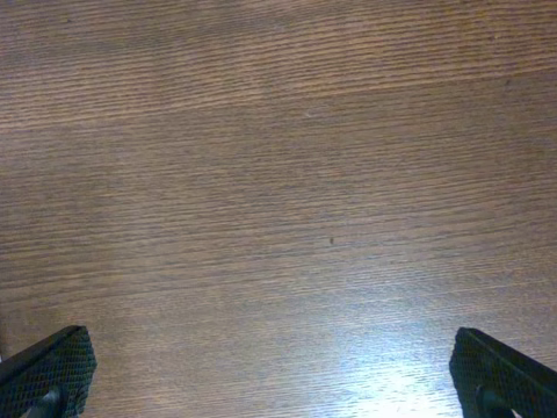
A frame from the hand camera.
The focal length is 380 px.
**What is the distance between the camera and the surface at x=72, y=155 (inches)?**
8.4 inches

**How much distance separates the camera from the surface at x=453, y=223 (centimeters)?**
23.0 centimeters

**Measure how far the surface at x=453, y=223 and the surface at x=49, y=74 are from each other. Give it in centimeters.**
25.2 centimeters

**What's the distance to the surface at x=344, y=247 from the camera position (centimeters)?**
22.8 centimeters

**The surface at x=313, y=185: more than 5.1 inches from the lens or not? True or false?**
true

